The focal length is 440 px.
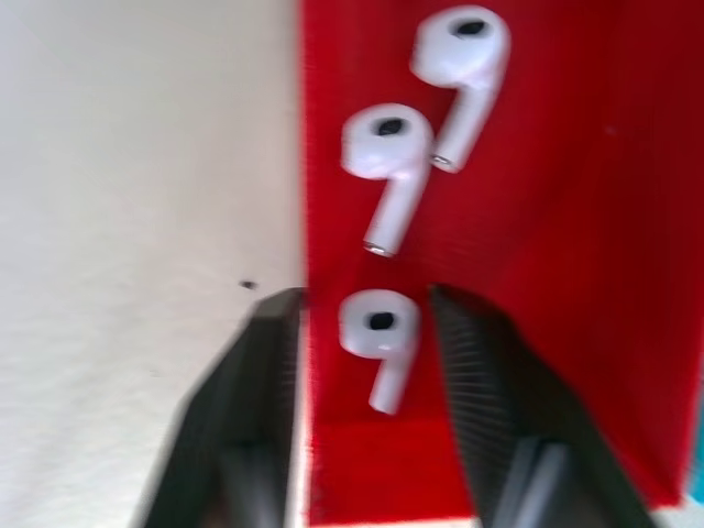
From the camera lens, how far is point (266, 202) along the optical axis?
10.5cm

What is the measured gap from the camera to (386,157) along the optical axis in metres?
0.089

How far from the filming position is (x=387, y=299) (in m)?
0.097

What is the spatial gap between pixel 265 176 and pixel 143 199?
0.030 meters

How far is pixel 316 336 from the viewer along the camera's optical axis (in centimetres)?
10.1

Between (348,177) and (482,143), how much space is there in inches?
1.27

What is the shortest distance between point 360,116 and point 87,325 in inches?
3.30

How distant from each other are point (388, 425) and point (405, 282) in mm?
34

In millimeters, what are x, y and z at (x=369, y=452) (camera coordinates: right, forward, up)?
(5, 94, -41)

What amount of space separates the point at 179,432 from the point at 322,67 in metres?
0.079

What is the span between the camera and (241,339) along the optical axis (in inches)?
2.92

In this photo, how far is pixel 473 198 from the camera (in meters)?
0.102

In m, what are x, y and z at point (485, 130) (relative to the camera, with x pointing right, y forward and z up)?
(0.033, 0.101, 0.031)

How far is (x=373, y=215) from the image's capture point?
102mm

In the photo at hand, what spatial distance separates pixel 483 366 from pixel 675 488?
0.045m

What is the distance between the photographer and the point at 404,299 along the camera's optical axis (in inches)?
3.88

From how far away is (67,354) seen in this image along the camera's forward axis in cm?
10.8

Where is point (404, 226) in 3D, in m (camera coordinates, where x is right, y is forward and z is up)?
(0.014, 0.101, 0.009)
